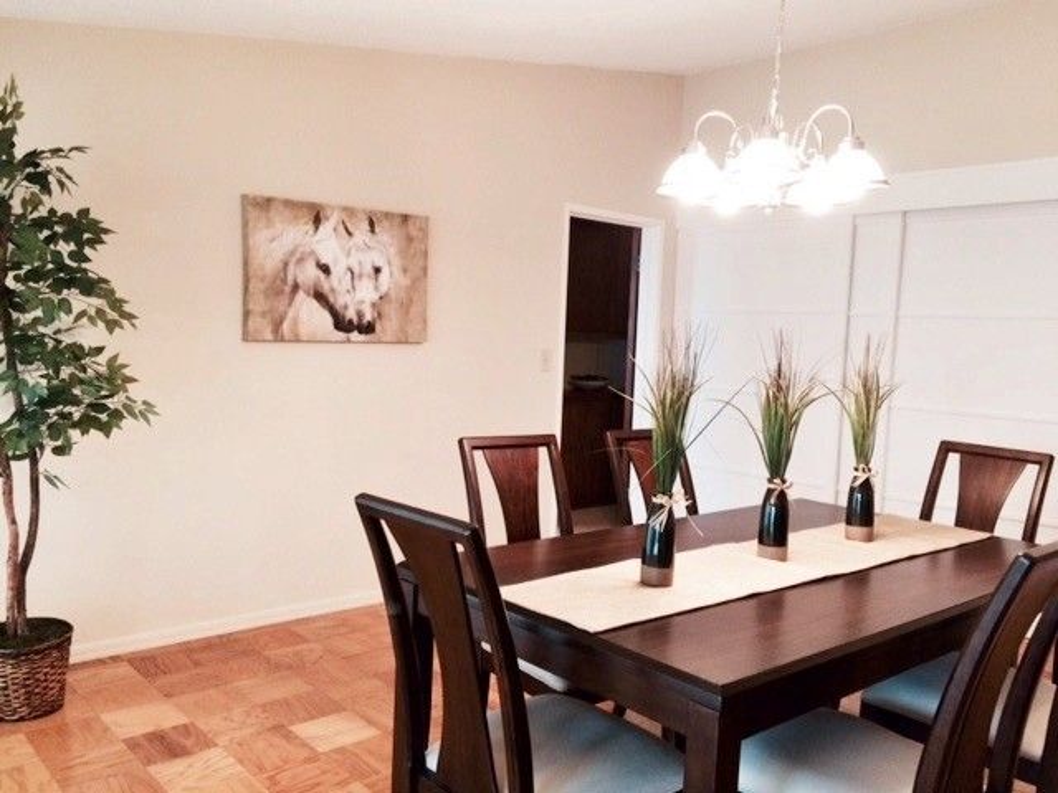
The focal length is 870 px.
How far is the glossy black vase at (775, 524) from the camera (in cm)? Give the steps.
Edge pixels: (775, 487), (771, 559)
Physical size ~ 18.2 cm
Size in the image = sqrt((775 - 771)**2 + (559 - 487)**2) = 72 px
Depth = focal length * physical size / size in the image = 870 * 18.2 / 72 = 219.9 cm
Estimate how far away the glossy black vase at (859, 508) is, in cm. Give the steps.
Edge pixels: (859, 476), (859, 541)
Physical size ~ 18.5 cm
Size in the image = 541 - 476 = 65 px
Depth = focal length * physical size / size in the image = 870 * 18.5 / 65 = 247.6 cm
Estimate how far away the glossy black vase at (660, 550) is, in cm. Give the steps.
Edge pixels: (662, 504), (655, 587)
Physical size ~ 18.1 cm
Size in the image = sqrt((662 - 655)**2 + (587 - 504)**2) = 83 px
Depth = focal length * physical size / size in the image = 870 * 18.1 / 83 = 189.7 cm
